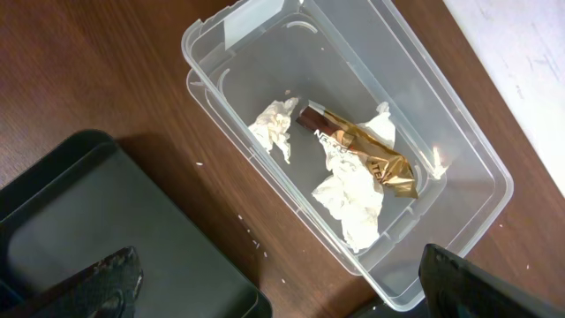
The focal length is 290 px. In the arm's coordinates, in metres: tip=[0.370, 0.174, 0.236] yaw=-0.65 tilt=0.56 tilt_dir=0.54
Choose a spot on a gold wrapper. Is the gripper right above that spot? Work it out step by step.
Gold wrapper: pixel (387, 163)
Going straight down, the gripper lands at: (235, 200)
Error right in the picture ~ 0.168 m
Error up in the picture ~ 0.043 m
Picture right, in the arm's axes = (cos(yaw), sin(yaw)) = (cos(-0.65), sin(-0.65)) = (0.796, -0.605)
Picture up, in the arm's axes = (-sin(yaw), cos(yaw)) = (0.605, 0.796)
Move = error right * picture right + error up * picture up = 0.168 * (0.796, -0.605) + 0.043 * (0.605, 0.796) = (0.160, -0.067) m
Target = tip + move = (0.370, 0.174) + (0.160, -0.067) = (0.530, 0.107) m
Distance to move = sqrt(0.160**2 + (-0.067)**2) = 0.173 m
Lined up (within 0.02 m)? 0.173 >= 0.02, so no
